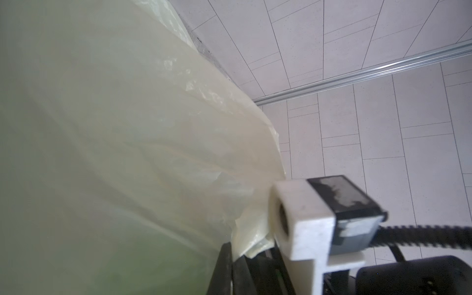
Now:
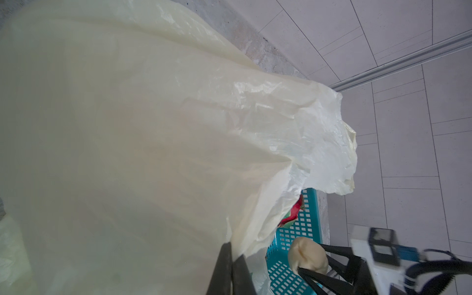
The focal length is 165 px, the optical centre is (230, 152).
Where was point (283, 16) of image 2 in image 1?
[216, 21]
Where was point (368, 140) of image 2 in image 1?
[283, 147]
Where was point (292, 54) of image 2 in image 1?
[225, 61]
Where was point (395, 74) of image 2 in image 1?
[301, 97]
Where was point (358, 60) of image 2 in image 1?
[278, 80]
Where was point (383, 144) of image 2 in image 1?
[293, 152]
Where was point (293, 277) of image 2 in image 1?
hidden
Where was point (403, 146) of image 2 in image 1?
[305, 154]
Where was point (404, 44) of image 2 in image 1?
[307, 75]
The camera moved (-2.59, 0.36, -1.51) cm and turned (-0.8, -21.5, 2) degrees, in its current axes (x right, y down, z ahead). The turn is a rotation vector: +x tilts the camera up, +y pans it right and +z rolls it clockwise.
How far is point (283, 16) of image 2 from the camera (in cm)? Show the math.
In image 1: (216, 21)
Lens distortion: small, but non-square pixels can throw off triangulation
Estimated depth ≈ 44.2 cm
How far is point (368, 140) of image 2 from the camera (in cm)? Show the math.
In image 1: (283, 147)
Lens distortion: small
Corrected for the turn = (283, 147) rotated by (0.8, 21.5, -2) degrees = (365, 140)
Disparity in x = 365 - 368 = -3 px, too small to triangulate
Estimated depth ≈ 66.2 cm
